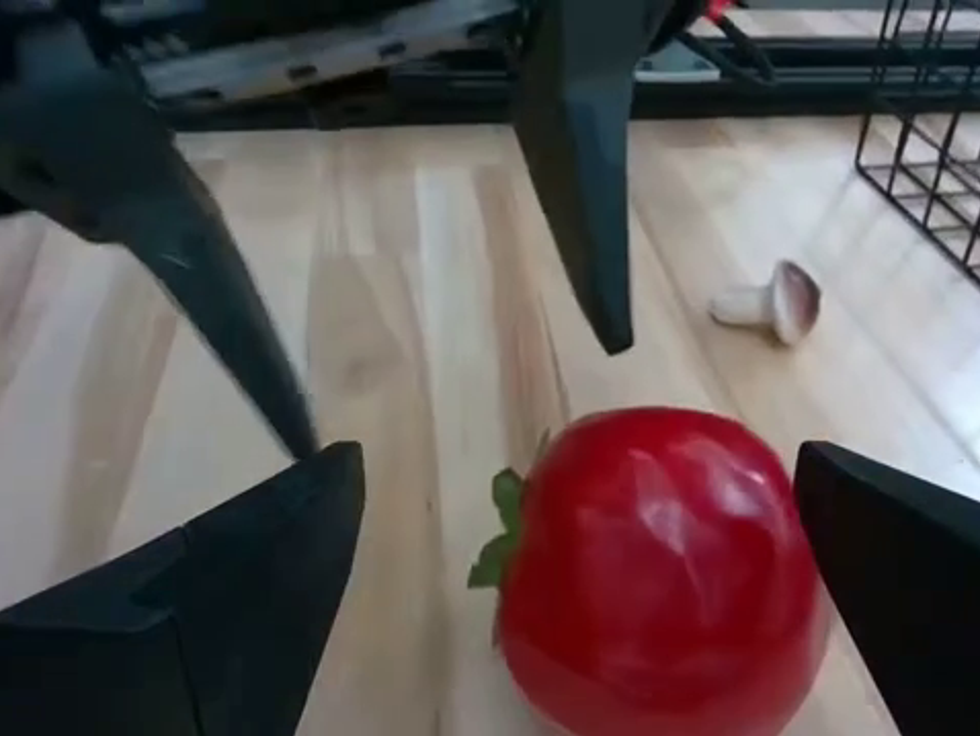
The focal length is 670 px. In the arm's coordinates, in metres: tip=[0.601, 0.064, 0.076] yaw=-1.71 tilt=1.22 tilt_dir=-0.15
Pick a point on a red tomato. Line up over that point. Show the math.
Red tomato: at (663, 616)
Where the gripper would land: (595, 508)
Offset right in the picture ≈ 0.010 m
Offset up in the picture ≈ -0.016 m
Picture right, in the arm's axes = (cos(yaw), sin(yaw)) = (cos(-1.71), sin(-1.71)) = (-0.139, -0.990)
Picture up, in the arm's axes = (-sin(yaw), cos(yaw)) = (0.990, -0.139)
Move = offset right × picture right + offset up × picture up = 0.010 × (-0.139, -0.990) + (-0.016) × (0.990, -0.139) = (-0.017, -0.008) m
Target = tip + move = (0.601, 0.064) + (-0.017, -0.008) = (0.584, 0.056) m
Length of the move = √((-0.017)² + (-0.008)²) = 0.019 m
Already lined up (within 0.02 m)? 0.019 < 0.02, so yes
